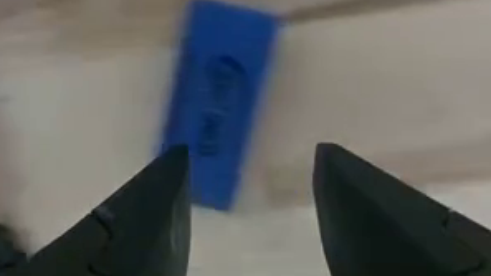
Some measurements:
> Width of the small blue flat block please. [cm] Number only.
2.0
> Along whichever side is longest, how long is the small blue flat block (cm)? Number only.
4.8
